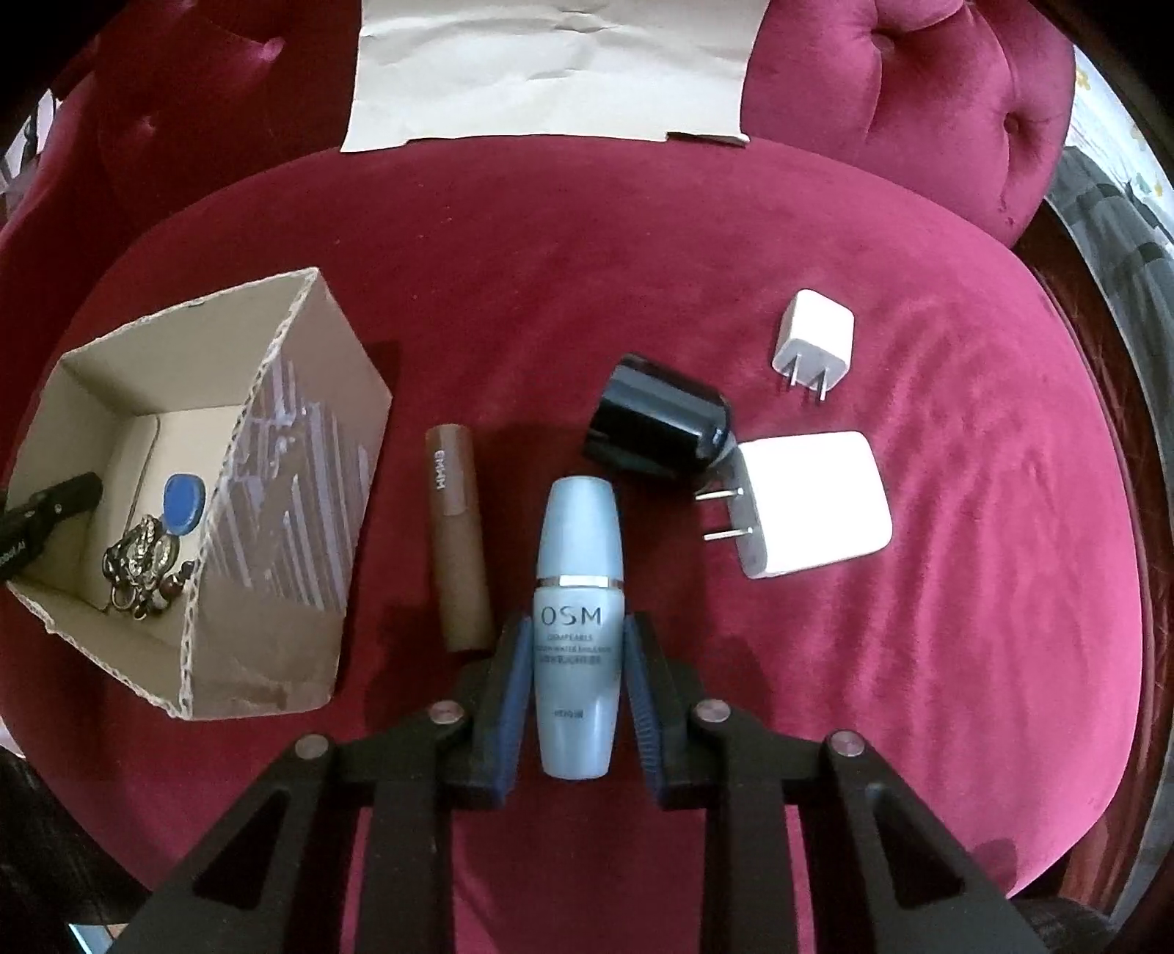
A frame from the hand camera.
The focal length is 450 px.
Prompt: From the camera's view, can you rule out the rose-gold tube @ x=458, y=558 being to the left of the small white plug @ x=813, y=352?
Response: No

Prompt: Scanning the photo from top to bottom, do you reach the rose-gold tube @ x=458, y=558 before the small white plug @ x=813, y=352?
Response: No

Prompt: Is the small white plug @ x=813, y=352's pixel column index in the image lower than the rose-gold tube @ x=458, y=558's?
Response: No

